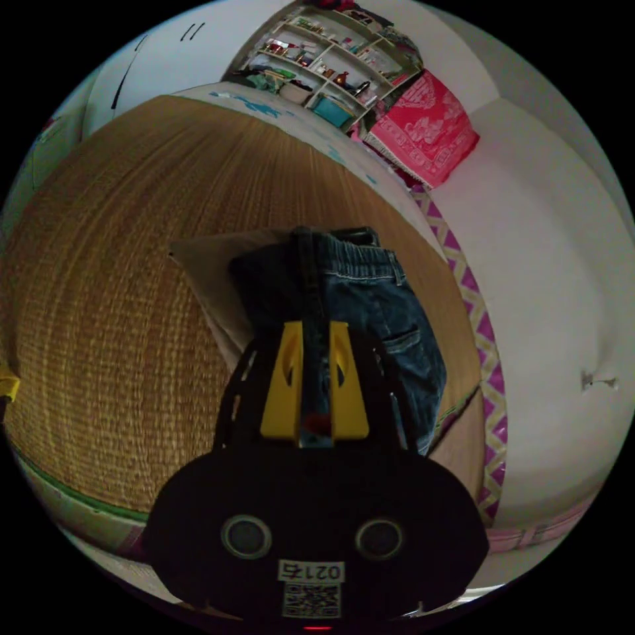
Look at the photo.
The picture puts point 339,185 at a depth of 23in.
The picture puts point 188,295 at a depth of 8in.
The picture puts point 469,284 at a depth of 50in.
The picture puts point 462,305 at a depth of 47in.
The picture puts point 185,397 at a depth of 7in.
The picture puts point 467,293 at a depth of 50in.
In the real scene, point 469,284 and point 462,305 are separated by 10in, point to point.
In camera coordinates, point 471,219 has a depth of 48in.
